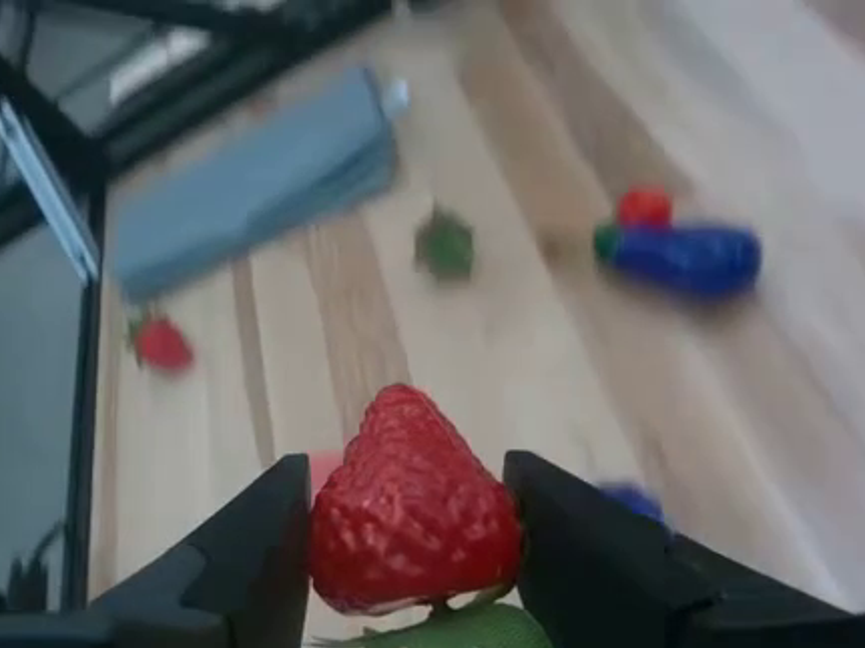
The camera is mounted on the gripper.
Judging by the image, how wide do you think the red strawberry located at (x=416, y=528) is?
1) 2.8 cm
2) 6.2 cm
3) 4.1 cm
1
Could you estimate how far the red strawberry located at (x=416, y=528) is from the camera?
1) 1.5 cm
2) 9.0 cm
3) 4.9 cm
4) 2.7 cm
2
